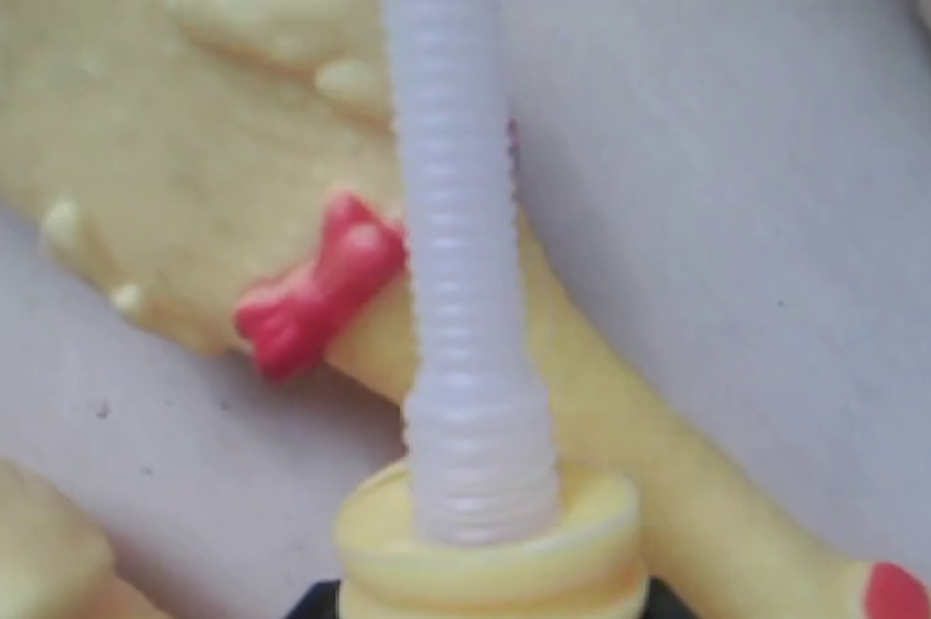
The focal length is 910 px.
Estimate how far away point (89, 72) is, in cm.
11.9
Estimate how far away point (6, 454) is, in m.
0.169
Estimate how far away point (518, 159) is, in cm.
17.4
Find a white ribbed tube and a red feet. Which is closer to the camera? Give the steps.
White ribbed tube: pixel (476, 406), depth ~ 9.0 cm
Red feet: pixel (292, 314), depth ~ 12.4 cm
Comparison: 9.0 < 12.4
Closer to the camera: white ribbed tube
